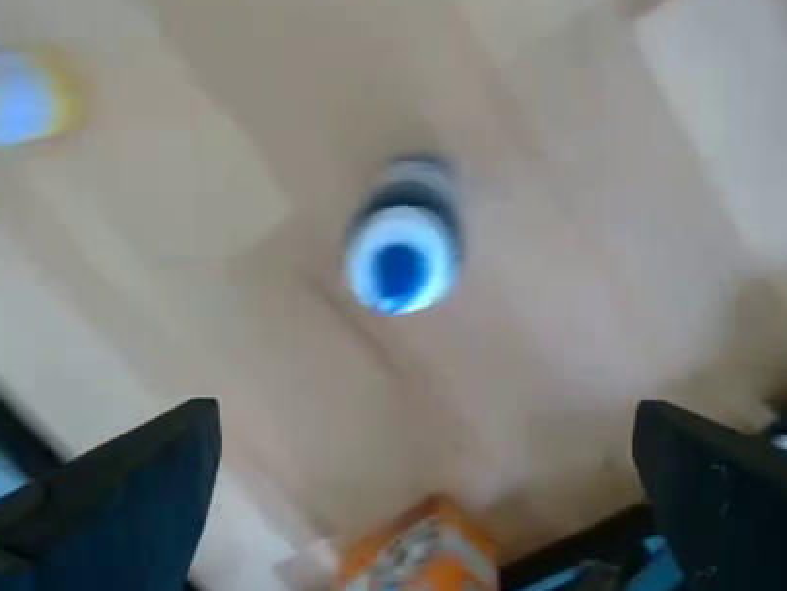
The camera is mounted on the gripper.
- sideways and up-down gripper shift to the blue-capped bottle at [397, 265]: left by 0.005 metres, up by 0.010 metres
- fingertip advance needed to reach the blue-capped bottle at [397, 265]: 0.067 metres
